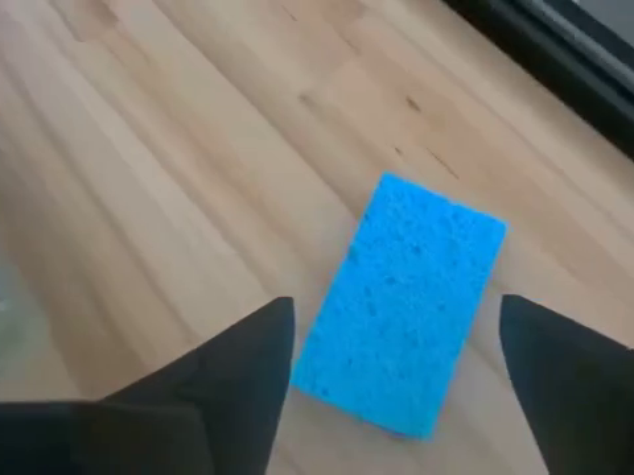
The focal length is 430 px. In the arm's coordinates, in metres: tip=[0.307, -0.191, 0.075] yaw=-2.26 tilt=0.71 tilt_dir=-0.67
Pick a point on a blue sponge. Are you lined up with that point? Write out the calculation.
Blue sponge: at (402, 321)
Where the gripper would land if lowered vertically: (387, 345)
Error right in the image ~ 0.006 m
Error up in the image ~ 0.010 m
Image right, in the arm's axes = (cos(yaw), sin(yaw)) = (cos(-2.26), sin(-2.26)) = (-0.636, -0.772)
Image up, in the arm's axes = (-sin(yaw), cos(yaw)) = (0.772, -0.636)
Move = error right * image right + error up * image up = 0.006 * (-0.636, -0.772) + 0.010 * (0.772, -0.636) = (0.004, -0.011) m
New position = tip + move = (0.307, -0.191) + (0.004, -0.011) = (0.311, -0.202) m
Length of the move = sqrt(0.004**2 + (-0.011)**2) = 0.012 m
Lined up (within 0.02 m)? 0.012 < 0.02, so yes
